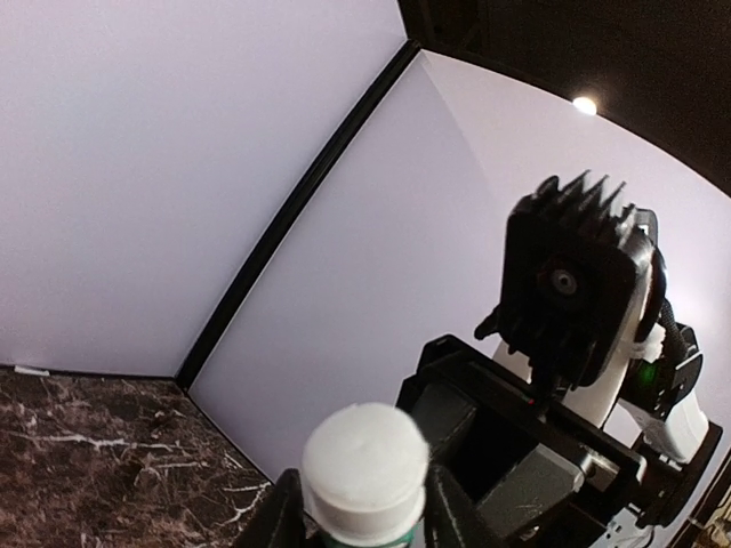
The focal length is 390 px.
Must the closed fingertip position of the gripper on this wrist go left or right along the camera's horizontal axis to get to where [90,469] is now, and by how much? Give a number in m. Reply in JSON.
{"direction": "left", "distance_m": 0.339}

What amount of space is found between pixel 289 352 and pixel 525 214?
722 mm

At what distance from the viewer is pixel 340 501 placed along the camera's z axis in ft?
0.184

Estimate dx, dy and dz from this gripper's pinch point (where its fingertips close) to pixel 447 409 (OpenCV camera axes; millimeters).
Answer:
(27, -10, 29)

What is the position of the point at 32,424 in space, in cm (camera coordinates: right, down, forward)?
(-41.6, 19.1, 35.8)

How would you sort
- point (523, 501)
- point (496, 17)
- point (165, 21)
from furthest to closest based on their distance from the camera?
1. point (496, 17)
2. point (165, 21)
3. point (523, 501)

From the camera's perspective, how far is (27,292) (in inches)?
16.47

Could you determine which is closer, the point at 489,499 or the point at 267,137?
the point at 489,499

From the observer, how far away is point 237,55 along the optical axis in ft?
1.696

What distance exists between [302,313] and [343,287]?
10.0cm

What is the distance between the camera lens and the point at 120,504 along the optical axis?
0.361 meters

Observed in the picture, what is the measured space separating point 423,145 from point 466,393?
717 mm

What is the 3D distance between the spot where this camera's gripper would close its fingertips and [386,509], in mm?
40

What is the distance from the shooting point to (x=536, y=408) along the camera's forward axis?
12.1 cm

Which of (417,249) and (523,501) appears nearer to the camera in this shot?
(523,501)

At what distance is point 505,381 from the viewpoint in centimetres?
13.5

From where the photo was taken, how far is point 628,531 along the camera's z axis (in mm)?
286

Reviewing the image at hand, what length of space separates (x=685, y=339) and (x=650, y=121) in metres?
2.633

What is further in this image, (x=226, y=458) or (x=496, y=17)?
(x=496, y=17)

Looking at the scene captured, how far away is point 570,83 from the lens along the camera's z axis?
218.8 cm

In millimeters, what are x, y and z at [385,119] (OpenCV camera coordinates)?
(64, -343, 812)

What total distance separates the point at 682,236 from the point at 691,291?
0.338 ft

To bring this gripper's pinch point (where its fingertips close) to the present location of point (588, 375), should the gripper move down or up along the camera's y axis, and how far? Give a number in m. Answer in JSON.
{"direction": "up", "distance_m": 0.028}

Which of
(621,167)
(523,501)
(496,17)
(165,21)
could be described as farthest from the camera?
(496,17)

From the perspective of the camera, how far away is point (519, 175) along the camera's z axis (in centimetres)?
68.4

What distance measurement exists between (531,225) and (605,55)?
8.604 feet

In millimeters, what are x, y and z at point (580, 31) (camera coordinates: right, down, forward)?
(1357, -1477, 1778)
